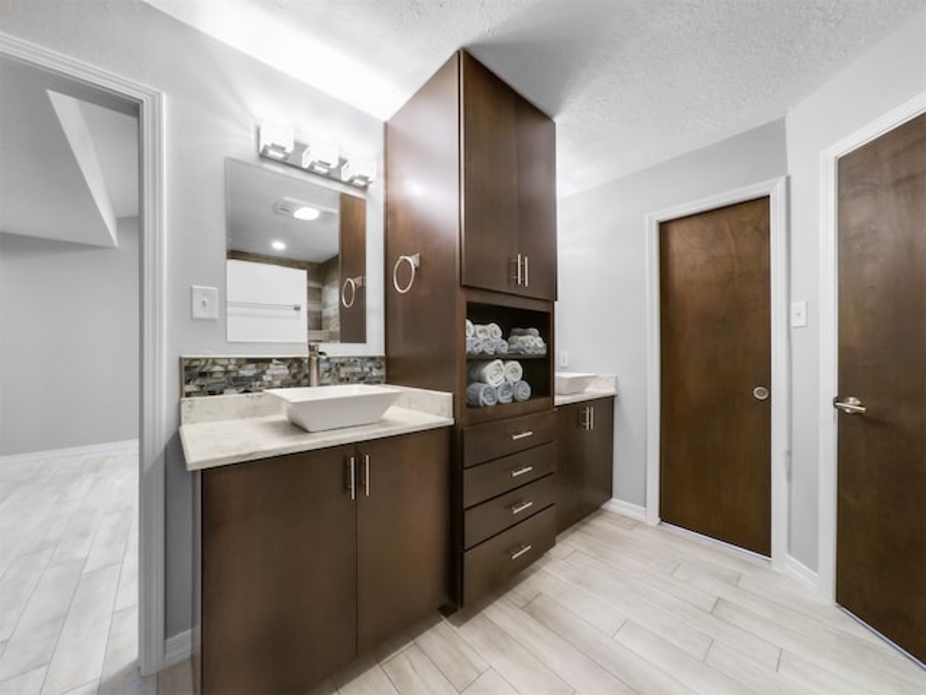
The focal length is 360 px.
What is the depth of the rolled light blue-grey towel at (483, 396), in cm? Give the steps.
Opposite edges: (466, 394), (496, 394)
Actual size ≈ 13.9 cm
Apparent size = 496 - 466 = 30 px
Distance from the camera = focal length * actual size / apparent size = 360 * 13.9 / 30 = 166.8 cm
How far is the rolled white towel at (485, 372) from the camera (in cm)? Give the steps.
Opposite edges: (469, 373), (504, 373)
Actual size ≈ 17.1 cm
Apparent size = 504 - 469 = 35 px
Distance from the camera = focal length * actual size / apparent size = 360 * 17.1 / 35 = 175.9 cm
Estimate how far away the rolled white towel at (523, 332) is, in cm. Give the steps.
Opposite edges: (510, 332), (539, 332)
Actual size ≈ 16.7 cm
Apparent size = 539 - 510 = 29 px
Distance from the camera = focal length * actual size / apparent size = 360 * 16.7 / 29 = 207.3 cm
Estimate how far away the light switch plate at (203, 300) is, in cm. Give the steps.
Opposite edges: (205, 285), (205, 319)
Actual size ≈ 13.3 cm
Apparent size = 319 - 285 = 34 px
Distance from the camera = focal length * actual size / apparent size = 360 * 13.3 / 34 = 140.8 cm
